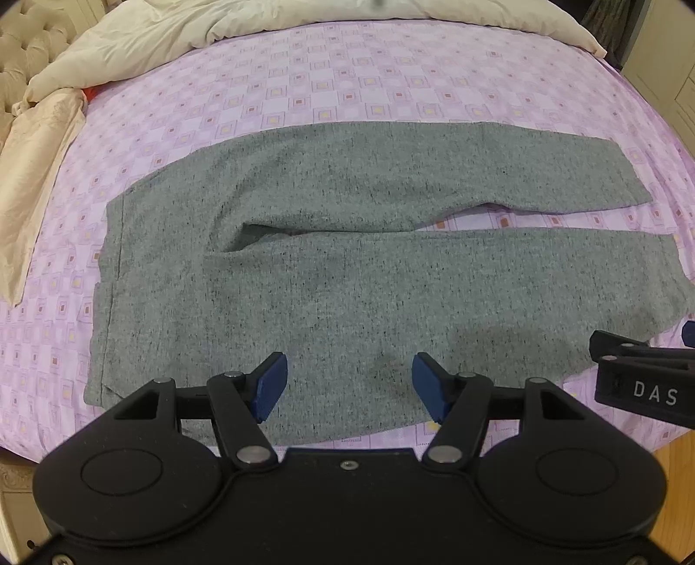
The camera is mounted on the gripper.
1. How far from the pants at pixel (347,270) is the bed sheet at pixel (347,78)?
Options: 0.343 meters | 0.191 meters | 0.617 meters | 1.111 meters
0.343 meters
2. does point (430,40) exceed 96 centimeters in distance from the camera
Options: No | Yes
No
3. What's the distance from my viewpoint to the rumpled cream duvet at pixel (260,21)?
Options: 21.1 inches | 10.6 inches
21.1 inches
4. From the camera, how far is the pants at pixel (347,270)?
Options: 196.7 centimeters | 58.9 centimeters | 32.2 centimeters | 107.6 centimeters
32.2 centimeters
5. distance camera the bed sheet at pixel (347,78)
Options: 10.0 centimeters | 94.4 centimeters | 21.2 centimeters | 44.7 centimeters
44.7 centimeters
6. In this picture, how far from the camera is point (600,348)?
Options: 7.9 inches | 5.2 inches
5.2 inches
